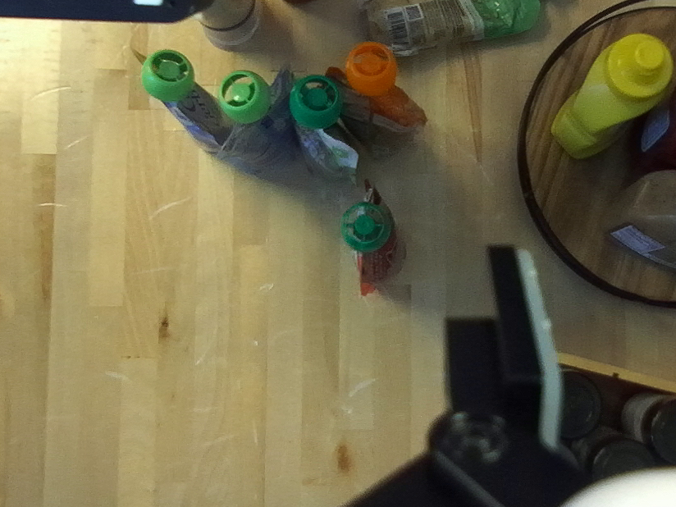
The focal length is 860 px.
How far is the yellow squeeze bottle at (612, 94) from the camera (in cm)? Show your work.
Actual size ≈ 4.1 cm
Edge pixels: (590, 69), (633, 118)
Size in the image = √((633 − 590)² + (118 − 69)²) = 65 px
Depth = focal length × actual size ÷ size in the image = 860 × 4.1 ÷ 65 = 54.2 cm
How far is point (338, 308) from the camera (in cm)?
67.8
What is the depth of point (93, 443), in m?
0.668
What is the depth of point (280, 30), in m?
0.695
